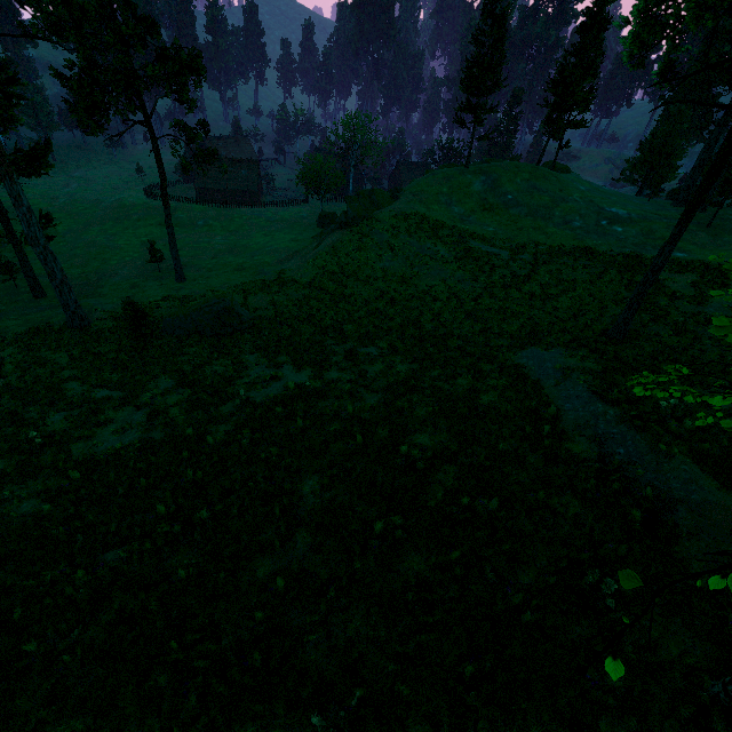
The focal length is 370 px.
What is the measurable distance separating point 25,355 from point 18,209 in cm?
962

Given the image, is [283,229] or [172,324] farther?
[283,229]

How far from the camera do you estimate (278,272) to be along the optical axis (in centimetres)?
3734

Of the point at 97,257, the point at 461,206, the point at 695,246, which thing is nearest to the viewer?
the point at 695,246

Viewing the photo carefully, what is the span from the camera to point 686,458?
927 centimetres

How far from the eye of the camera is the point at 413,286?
29047 mm

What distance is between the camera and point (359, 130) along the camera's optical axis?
75875 mm

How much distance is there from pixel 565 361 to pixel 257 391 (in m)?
13.9

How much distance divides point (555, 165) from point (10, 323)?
6851cm

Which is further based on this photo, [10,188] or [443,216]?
[443,216]

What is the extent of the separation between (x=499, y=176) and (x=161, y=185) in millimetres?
35038

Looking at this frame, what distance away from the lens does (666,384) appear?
14570 mm

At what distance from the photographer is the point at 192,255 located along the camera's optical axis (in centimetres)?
4844

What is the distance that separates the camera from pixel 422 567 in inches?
266

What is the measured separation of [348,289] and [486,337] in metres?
13.0

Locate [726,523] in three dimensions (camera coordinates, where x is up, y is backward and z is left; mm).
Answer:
(-3369, -7840, -7730)

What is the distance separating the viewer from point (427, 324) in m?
24.7

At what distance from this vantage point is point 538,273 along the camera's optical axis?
2605 cm

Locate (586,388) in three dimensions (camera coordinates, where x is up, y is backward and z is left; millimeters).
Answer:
(-842, -13812, -8309)

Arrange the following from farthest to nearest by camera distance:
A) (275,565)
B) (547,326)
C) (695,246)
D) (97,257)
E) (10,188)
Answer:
(97,257)
(695,246)
(10,188)
(547,326)
(275,565)

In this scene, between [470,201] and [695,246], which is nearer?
[695,246]

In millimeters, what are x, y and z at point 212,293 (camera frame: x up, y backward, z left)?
(6883, -34688, 14580)

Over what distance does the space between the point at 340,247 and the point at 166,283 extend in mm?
19264
